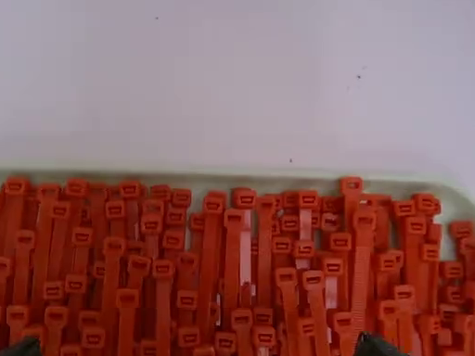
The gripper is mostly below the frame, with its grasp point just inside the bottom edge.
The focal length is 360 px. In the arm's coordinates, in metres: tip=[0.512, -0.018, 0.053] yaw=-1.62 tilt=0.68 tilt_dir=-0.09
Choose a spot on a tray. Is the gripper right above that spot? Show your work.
Tray: pixel (198, 174)
Spot straight below the gripper: (193, 336)
Offset right in the image: about 0.003 m
Offset up in the image: about 0.073 m
Image right, in the arm's axes = (cos(yaw), sin(yaw)) = (cos(-1.62), sin(-1.62)) = (-0.049, -0.999)
Image up, in the arm's axes = (-sin(yaw), cos(yaw)) = (0.999, -0.049)
Move = offset right * image right + offset up * image up = 0.003 * (-0.049, -0.999) + 0.073 * (0.999, -0.049) = (0.073, -0.007) m
Target = tip + move = (0.512, -0.018) + (0.073, -0.007) = (0.585, -0.025) m
Length of the move = sqrt(0.073^2 + (-0.007)^2) = 0.073 m
Lined up (within 0.02 m)? 0.073 >= 0.02, so no
